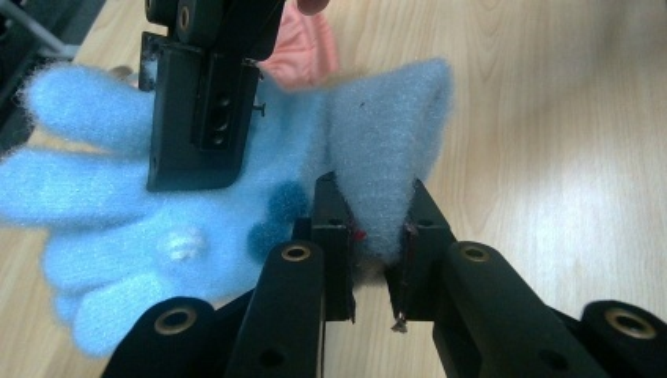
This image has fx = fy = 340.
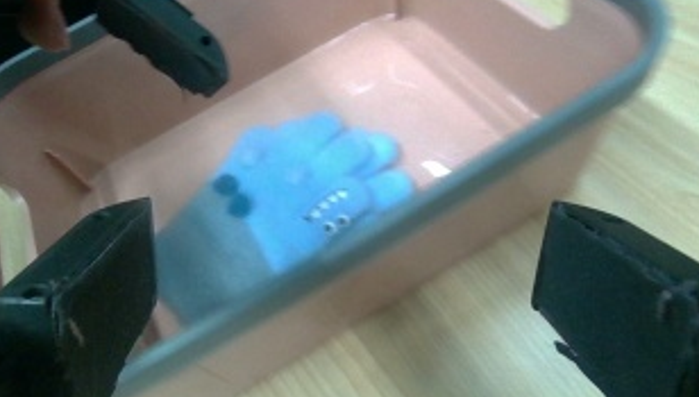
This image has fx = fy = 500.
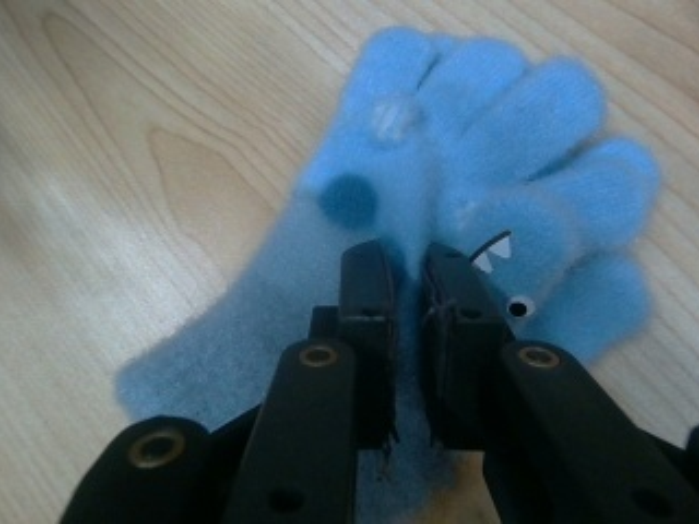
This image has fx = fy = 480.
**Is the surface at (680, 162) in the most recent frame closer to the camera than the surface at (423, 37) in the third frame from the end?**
yes

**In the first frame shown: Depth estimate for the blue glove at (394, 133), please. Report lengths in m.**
about 0.086 m

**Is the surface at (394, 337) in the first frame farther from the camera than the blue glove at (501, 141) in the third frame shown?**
yes

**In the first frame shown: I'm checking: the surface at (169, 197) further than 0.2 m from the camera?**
no

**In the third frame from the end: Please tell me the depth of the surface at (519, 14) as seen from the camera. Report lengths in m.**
about 0.288 m

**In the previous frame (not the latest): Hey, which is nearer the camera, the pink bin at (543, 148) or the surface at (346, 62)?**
the pink bin at (543, 148)

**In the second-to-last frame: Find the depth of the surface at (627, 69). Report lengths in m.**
about 0.171 m

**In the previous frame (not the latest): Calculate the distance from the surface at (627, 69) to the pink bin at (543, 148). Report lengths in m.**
about 0.037 m

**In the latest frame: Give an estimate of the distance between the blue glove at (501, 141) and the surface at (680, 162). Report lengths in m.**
about 0.061 m

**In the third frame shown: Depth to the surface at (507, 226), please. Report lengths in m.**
about 0.091 m

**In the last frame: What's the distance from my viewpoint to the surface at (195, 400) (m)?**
about 0.096 m

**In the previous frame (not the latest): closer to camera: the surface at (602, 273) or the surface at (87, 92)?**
the surface at (602, 273)

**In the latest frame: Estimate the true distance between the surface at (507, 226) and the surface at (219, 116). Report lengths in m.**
about 0.091 m

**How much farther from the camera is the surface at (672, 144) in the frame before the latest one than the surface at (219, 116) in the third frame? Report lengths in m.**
0.118 m

